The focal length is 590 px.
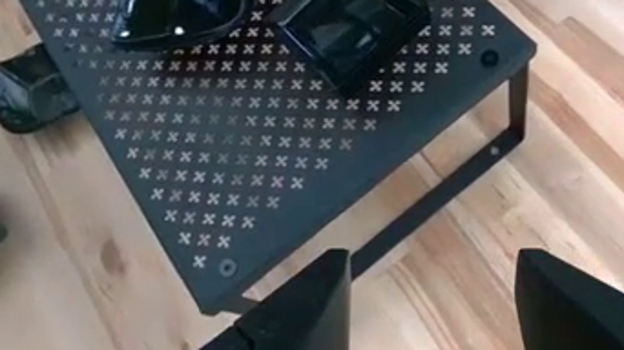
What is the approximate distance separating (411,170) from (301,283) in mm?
353

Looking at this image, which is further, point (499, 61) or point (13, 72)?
point (13, 72)

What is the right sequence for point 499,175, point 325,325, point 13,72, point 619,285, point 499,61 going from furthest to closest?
point 13,72 > point 499,175 > point 619,285 > point 499,61 > point 325,325

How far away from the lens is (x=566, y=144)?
402mm

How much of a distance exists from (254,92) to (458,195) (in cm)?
17.1

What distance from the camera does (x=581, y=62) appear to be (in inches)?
16.48

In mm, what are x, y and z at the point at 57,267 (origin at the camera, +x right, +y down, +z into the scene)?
(-204, 75, 509)

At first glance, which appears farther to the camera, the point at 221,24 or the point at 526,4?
the point at 526,4

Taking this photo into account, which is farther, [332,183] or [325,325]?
[332,183]

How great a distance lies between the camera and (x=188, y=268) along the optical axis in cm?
31.0

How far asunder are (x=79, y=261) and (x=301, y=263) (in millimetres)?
191

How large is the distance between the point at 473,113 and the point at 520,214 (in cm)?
8.3

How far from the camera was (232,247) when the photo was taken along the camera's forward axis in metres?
0.306

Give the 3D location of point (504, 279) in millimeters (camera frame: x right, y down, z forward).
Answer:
(130, 71, 387)

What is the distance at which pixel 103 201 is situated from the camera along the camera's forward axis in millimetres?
516

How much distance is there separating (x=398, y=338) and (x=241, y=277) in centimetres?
14.9

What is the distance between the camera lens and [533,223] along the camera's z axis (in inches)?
15.46

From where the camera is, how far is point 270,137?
32.1cm

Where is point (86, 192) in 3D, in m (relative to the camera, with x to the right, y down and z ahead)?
(-0.187, 0.015, 0.525)

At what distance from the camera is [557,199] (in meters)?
0.392

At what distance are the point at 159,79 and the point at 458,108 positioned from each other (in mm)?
176

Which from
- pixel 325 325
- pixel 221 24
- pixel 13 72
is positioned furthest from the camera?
pixel 13 72

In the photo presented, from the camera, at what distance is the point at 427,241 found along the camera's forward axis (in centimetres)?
41.3
